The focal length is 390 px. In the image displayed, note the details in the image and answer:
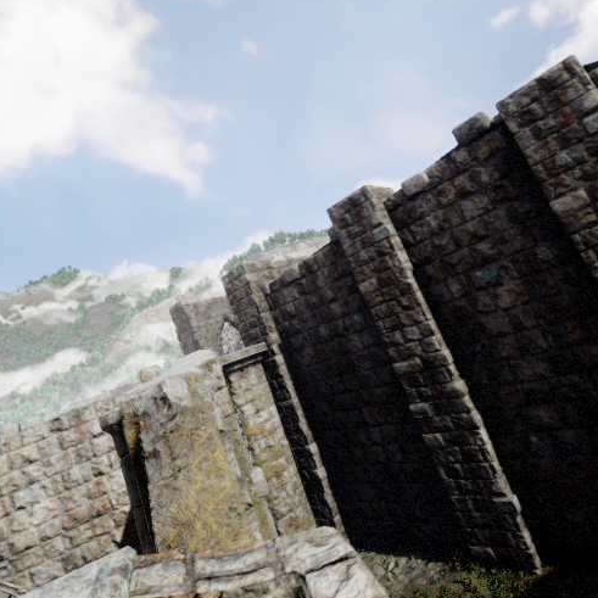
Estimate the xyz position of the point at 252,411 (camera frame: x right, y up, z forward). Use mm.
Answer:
(-1252, -3005, 10925)

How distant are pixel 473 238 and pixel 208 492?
6882 millimetres

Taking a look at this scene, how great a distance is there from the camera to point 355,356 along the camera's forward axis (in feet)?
33.8

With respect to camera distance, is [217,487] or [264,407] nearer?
[217,487]

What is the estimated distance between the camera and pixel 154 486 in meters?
3.29

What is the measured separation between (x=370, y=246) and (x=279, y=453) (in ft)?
20.1

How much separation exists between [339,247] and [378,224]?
5.11 feet

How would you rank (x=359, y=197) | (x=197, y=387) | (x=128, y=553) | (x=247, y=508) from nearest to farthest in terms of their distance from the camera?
(x=128, y=553) < (x=247, y=508) < (x=197, y=387) < (x=359, y=197)

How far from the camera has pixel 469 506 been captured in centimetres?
848

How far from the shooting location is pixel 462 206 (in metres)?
7.83

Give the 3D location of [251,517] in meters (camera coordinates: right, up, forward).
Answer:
(-0.35, -1.61, 3.06)

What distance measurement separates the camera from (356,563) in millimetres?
1630

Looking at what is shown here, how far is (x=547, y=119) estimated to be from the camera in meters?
6.29

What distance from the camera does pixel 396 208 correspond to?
879 centimetres

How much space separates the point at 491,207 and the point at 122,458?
297 inches

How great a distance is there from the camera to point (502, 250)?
749cm

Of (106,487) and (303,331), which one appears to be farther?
(303,331)

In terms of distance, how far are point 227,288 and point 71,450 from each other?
5.91 metres

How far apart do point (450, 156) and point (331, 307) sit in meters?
4.75

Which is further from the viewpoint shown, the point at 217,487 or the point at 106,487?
the point at 106,487

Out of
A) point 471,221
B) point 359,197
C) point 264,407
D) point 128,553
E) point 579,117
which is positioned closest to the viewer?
point 128,553

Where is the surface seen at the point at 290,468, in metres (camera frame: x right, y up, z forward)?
(-0.23, -4.61, 11.18)

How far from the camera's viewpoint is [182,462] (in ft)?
11.3
